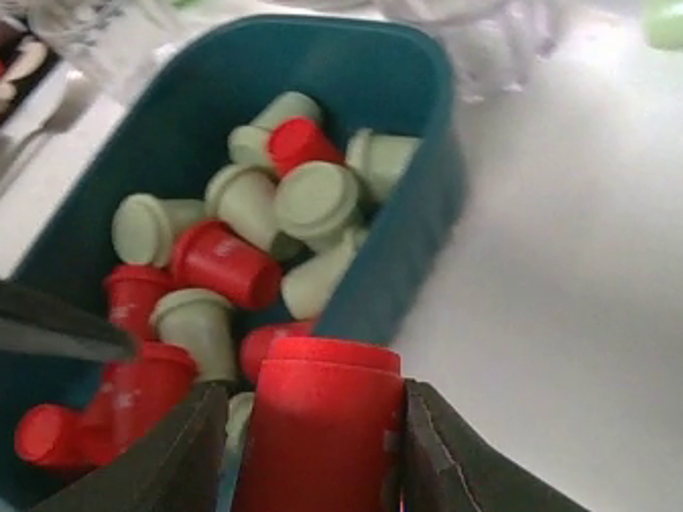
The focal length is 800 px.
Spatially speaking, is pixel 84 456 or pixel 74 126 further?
pixel 74 126

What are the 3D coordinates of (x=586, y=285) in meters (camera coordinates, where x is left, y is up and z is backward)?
(-0.094, -0.012, -0.310)

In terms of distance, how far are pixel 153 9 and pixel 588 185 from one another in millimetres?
251

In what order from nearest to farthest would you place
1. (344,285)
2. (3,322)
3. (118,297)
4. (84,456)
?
(3,322) → (344,285) → (84,456) → (118,297)

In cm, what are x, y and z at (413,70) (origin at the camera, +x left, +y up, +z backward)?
(-3.0, 7.7, -34.0)

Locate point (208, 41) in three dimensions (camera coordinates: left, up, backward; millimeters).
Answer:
(64, 103, -390)

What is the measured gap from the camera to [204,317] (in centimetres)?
34.0

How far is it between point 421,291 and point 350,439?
8.43 inches

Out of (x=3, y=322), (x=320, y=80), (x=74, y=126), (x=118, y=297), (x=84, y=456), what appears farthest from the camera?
(x=74, y=126)

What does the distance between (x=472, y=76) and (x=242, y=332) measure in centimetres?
15.6

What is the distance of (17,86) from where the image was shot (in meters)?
0.55

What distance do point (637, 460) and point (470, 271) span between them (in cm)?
10.3

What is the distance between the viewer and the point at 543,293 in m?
0.32

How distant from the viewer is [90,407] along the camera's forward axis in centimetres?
32.4

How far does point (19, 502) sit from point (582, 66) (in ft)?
1.00

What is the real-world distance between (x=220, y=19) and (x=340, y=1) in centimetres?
10.9

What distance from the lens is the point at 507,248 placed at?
1.095 feet

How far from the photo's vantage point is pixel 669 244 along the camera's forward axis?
0.31 metres

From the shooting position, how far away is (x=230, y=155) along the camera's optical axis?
395mm

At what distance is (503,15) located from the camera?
0.35 metres

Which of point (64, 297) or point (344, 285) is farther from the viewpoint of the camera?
point (64, 297)

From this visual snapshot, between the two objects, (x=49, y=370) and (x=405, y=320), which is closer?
(x=405, y=320)

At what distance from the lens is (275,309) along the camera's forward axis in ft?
1.16
